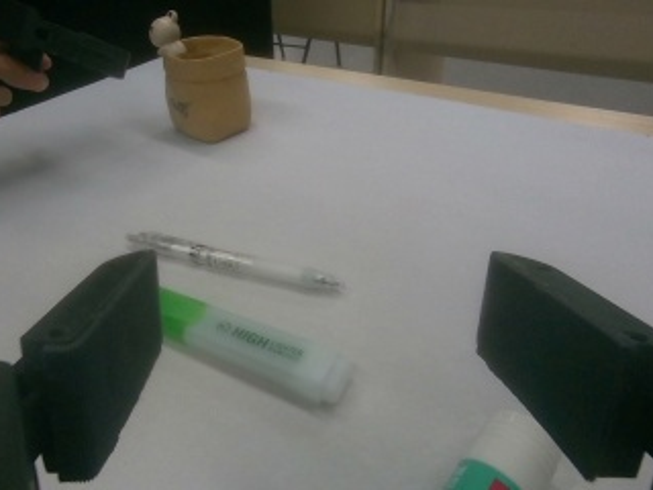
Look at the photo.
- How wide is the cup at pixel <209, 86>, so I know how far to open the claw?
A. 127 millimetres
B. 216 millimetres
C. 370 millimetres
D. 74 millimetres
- D
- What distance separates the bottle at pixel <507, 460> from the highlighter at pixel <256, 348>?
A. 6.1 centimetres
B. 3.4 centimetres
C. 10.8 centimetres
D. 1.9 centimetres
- C
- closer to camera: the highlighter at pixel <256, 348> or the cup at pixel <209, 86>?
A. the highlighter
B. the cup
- A
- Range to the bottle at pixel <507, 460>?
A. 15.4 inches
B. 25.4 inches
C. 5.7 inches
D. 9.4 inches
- C
